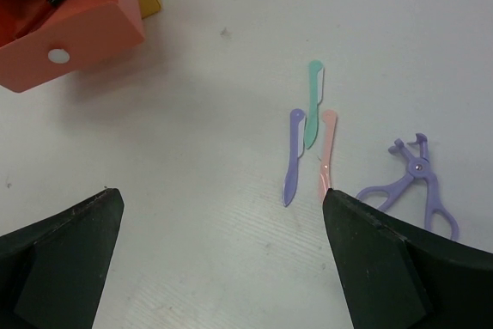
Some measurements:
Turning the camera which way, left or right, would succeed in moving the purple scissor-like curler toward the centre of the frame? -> Right
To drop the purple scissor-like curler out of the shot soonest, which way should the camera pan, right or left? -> Left
